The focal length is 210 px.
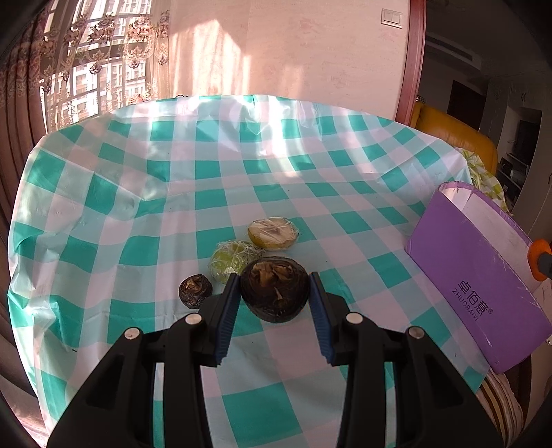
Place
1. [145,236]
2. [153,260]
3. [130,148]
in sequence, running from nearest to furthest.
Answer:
[153,260]
[145,236]
[130,148]

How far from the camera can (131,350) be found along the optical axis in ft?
0.18

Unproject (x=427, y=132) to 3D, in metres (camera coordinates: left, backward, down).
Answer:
(-1.031, -1.051, -0.635)

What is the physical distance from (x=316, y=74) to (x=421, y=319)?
3.145ft

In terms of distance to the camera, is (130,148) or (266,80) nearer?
(130,148)

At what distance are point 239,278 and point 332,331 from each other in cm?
6.2

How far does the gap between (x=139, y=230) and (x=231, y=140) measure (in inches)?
12.40

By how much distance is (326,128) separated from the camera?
0.54m

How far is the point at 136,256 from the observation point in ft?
0.79

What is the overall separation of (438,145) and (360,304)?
476mm

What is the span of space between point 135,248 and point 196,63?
954 millimetres

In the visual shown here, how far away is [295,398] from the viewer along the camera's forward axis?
14.2cm

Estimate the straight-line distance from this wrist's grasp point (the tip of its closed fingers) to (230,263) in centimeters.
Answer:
10.2

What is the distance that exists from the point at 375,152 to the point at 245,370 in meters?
0.59

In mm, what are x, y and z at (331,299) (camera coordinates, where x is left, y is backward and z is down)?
(-26, -92, 34)

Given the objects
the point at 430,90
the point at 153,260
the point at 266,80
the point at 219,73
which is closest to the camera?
the point at 153,260

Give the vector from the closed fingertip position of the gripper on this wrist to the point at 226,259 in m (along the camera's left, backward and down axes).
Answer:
(0.051, -0.093, 0.000)

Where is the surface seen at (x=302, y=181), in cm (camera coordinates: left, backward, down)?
(-5.9, -44.8, -9.7)

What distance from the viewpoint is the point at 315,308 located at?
97 millimetres

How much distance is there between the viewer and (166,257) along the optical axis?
9.97 inches

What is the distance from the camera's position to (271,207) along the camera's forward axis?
1.193 feet

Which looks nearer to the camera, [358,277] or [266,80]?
[358,277]

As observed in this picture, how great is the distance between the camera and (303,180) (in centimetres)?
45.5

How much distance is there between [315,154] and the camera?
52.2 centimetres

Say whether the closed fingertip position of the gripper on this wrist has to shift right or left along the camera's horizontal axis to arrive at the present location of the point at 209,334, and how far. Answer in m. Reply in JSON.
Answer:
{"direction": "left", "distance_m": 0.025}

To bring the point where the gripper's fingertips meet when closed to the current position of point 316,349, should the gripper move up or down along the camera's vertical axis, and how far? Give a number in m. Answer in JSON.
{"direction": "down", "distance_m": 0.086}
